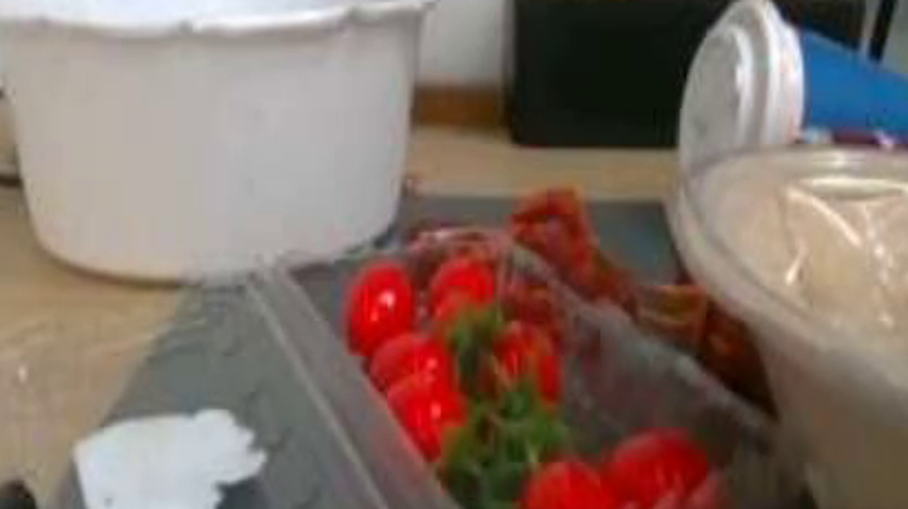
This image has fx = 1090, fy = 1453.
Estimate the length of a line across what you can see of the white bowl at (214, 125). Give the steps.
True size ≈ 18.6 cm
Edges: (12, 125), (410, 125)
Size in pixels = 410 - 12 = 398 px
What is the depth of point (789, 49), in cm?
51.9
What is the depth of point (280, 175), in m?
0.48
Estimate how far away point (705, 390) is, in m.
0.30
